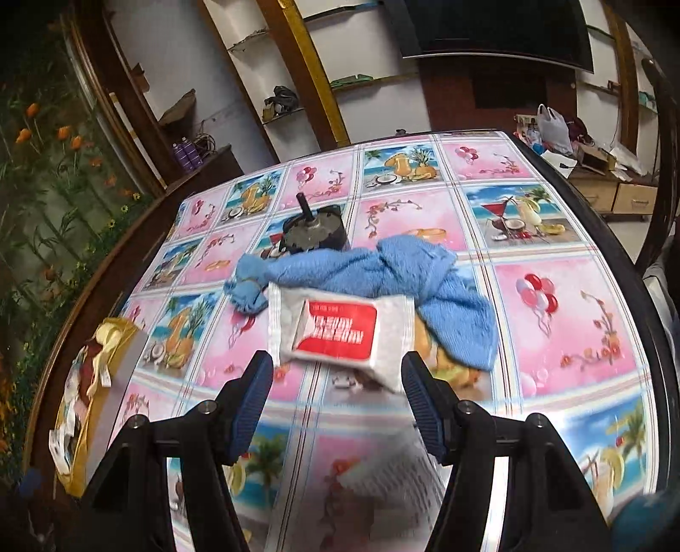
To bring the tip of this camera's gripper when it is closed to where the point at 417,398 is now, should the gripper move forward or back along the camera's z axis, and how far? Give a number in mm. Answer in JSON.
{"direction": "back", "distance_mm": 38}

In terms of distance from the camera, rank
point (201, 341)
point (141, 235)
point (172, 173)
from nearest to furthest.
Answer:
point (201, 341), point (141, 235), point (172, 173)

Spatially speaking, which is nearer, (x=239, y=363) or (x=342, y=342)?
(x=342, y=342)

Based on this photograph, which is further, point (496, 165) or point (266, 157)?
point (266, 157)

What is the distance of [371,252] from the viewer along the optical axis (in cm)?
19.5

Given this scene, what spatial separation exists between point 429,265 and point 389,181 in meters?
0.224

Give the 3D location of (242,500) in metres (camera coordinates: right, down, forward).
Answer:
(-0.071, 0.160, 0.139)

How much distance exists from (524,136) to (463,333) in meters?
1.605

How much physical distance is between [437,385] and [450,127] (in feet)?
5.096

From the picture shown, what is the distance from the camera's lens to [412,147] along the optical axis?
1.309 feet

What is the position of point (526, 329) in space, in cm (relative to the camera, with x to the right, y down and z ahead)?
(14.6, 3.2, 16.1)

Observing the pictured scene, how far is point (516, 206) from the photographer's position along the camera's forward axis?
0.248 meters

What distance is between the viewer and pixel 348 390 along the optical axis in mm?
183

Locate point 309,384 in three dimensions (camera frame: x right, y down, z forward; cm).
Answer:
(-2.2, 7.6, 19.5)

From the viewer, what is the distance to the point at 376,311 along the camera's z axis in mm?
175

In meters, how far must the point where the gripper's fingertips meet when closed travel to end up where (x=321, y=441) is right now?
0.079

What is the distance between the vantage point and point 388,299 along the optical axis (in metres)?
0.189

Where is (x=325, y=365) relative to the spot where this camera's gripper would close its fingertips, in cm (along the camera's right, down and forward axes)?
(-1.0, 2.5, 7.4)

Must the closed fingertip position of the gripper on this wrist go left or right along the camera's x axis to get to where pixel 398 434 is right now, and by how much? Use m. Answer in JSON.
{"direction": "right", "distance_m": 0.039}

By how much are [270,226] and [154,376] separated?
271 mm

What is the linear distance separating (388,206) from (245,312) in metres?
0.216

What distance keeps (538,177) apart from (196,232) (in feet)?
2.023

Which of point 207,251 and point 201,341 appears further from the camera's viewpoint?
point 207,251

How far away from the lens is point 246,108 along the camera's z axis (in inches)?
49.27

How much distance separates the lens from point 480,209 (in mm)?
264

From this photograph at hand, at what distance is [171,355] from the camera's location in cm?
26.7

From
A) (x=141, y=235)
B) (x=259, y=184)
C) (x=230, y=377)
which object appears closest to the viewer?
(x=230, y=377)
